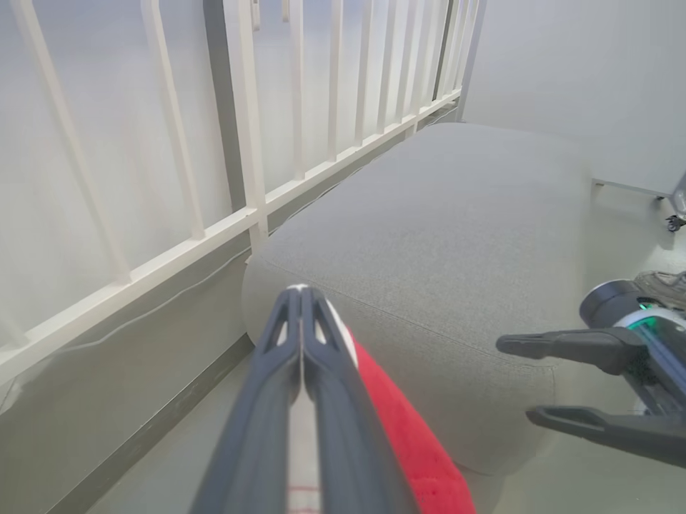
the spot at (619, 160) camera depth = 168 centimeters.
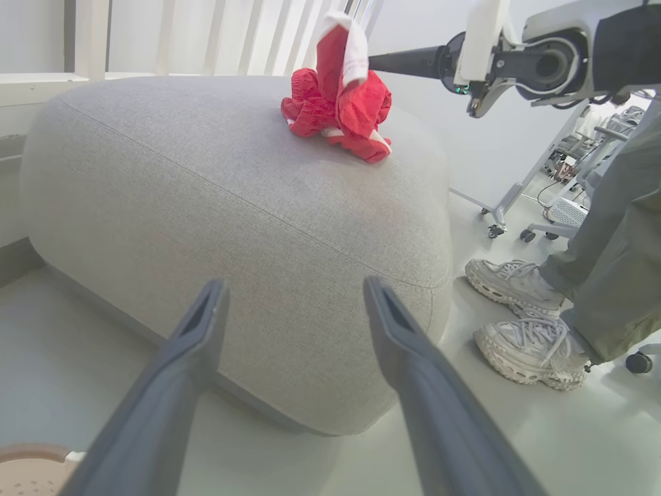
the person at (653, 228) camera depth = 64 centimeters.
